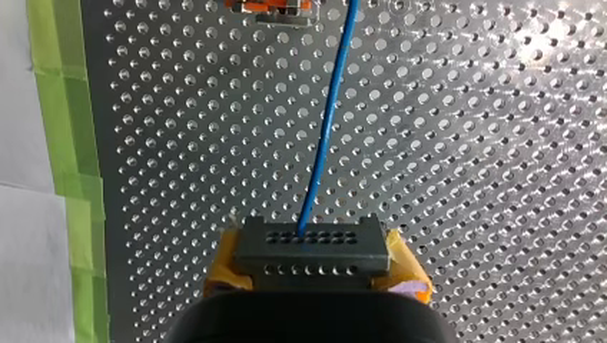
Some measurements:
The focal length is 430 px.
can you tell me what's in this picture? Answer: it's a close view of a perforated metal surface with a blue cable running down to a dark grey block with rows of holes, an orange and metal part at the top edge, and green tape along the left side.
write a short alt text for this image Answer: a blue cable meets a dark grey block with rows of holes above a perforated metal surface.
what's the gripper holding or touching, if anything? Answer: it looks to be holding a dark grey block with rows of holes between its yellowish fingers.
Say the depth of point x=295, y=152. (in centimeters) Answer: I'd estimate 38.8 centimeters.
